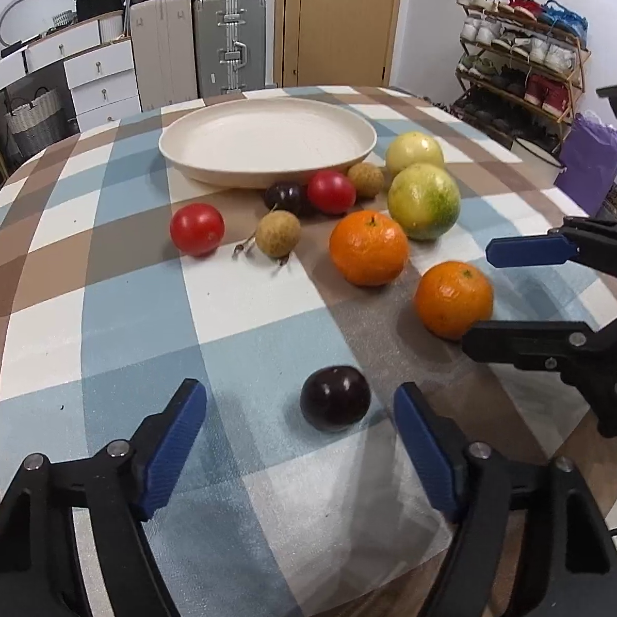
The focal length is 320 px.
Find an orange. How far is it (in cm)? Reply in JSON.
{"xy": [369, 244], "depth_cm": 15.4}
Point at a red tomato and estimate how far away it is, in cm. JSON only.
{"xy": [197, 226], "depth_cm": 17.0}
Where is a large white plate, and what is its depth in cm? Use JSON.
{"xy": [243, 142], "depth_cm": 28.8}
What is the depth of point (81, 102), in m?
1.152
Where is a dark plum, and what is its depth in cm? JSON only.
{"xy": [334, 398], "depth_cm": 11.1}
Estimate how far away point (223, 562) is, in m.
0.088
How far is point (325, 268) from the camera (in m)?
0.184
